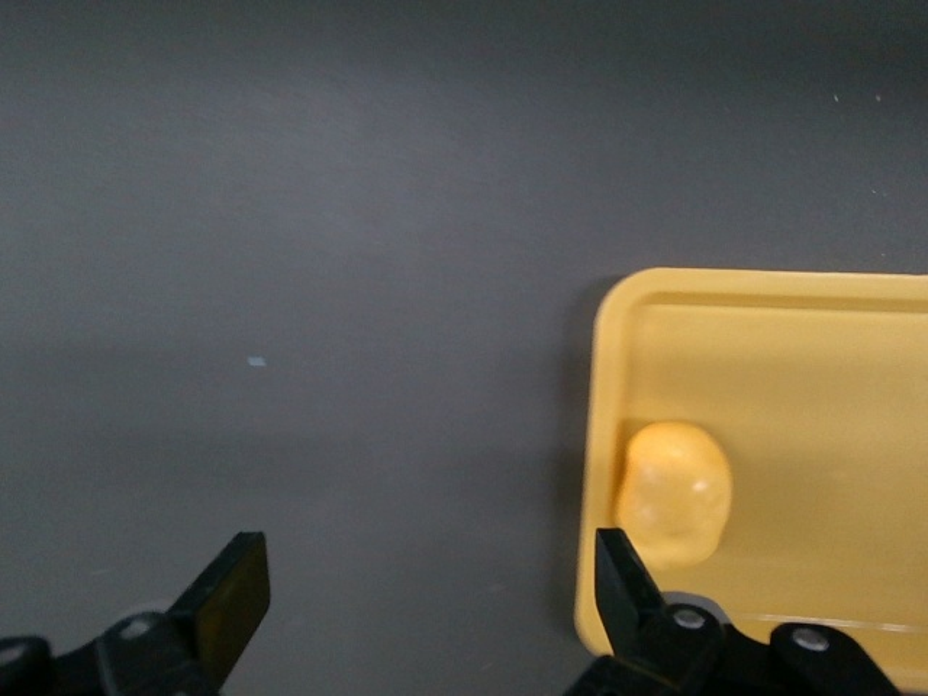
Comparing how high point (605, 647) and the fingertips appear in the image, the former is lower.
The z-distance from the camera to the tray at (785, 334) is 353 millimetres.
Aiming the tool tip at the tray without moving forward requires 210 millimetres to the right and 58 millimetres up.
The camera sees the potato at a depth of 325 millimetres.
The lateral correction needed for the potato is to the right.
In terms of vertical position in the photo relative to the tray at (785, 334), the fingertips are further down.
